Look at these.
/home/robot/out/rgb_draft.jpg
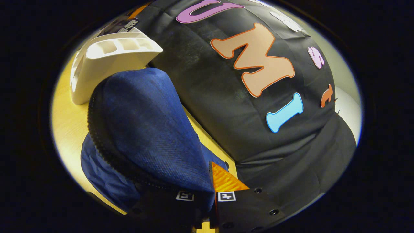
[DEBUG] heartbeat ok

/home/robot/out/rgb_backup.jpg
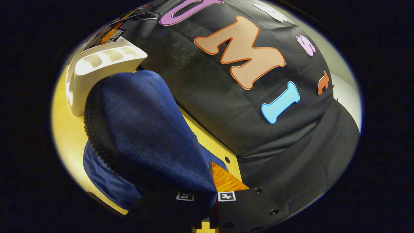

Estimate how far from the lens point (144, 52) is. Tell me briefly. Roughly 0.206 m.
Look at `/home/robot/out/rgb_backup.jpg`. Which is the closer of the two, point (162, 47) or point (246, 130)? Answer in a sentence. Point (162, 47) sits closer.
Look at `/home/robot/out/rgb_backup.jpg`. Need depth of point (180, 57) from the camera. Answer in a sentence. I'd say 0.366 m.
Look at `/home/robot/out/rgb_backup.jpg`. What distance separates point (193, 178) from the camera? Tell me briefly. Maybe 0.082 m.
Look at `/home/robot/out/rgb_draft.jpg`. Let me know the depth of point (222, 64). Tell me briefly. Depth: 0.371 m.
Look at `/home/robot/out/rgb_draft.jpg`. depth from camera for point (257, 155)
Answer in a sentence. I'd say 0.618 m.
